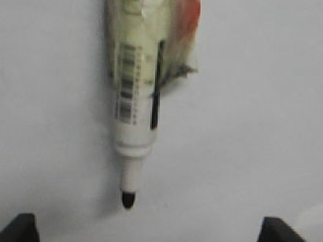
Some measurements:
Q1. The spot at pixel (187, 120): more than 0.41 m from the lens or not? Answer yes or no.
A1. no

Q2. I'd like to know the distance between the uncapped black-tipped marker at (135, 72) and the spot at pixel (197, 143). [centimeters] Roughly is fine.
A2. I'd say 5 cm.

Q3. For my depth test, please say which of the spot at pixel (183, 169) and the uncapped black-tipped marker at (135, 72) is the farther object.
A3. It's the spot at pixel (183, 169).

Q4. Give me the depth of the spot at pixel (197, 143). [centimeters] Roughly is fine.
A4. That's 18 cm.

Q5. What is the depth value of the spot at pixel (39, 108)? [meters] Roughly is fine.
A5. 0.16 m from the camera.

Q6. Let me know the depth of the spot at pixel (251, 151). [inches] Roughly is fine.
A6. That's 7 in.

